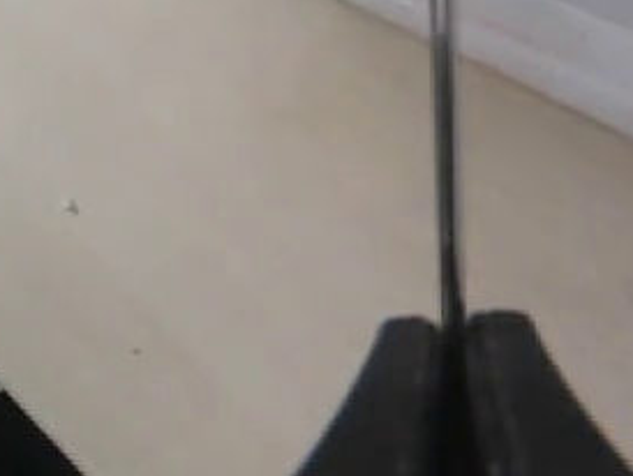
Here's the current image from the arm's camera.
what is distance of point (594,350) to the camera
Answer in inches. 9 in
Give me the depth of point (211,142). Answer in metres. 0.27 m
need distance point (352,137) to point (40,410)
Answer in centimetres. 11 cm
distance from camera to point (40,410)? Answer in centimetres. 30 cm
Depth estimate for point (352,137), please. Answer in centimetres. 25 cm
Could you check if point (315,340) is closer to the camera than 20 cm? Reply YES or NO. NO
